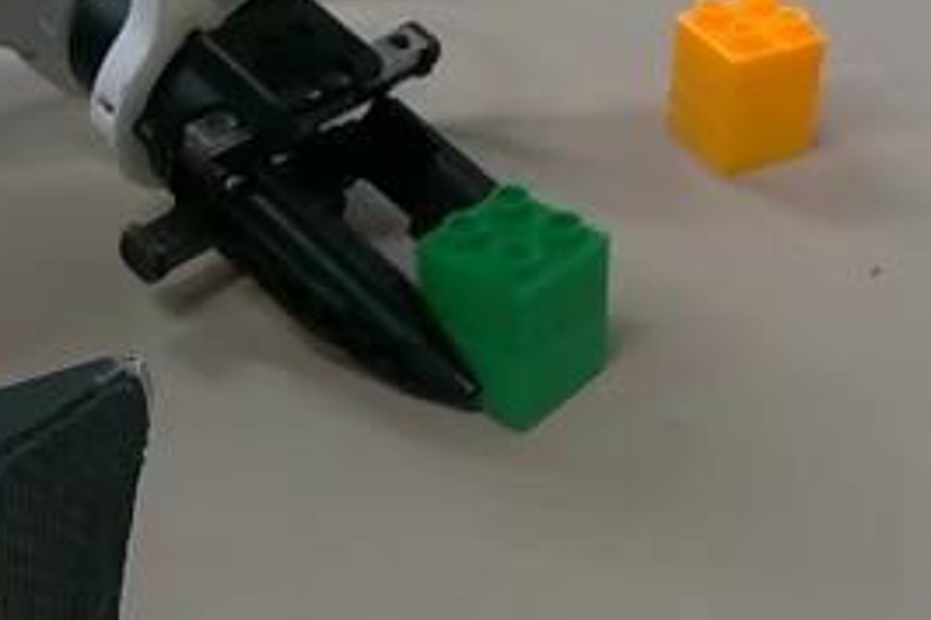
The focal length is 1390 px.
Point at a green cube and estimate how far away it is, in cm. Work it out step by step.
Pixel: (516, 306)
Opposite edges: (481, 205), (581, 385)
Size in pixels = sqrt((581 - 481)**2 + (385 - 205)**2) = 206 px
Physical size ~ 4.6 cm
Depth = focal length * physical size / size in pixels = 1390 * 4.6 / 206 = 31.0 cm
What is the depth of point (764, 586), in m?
0.270
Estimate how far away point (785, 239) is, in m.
0.362
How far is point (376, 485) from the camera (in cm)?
29.1
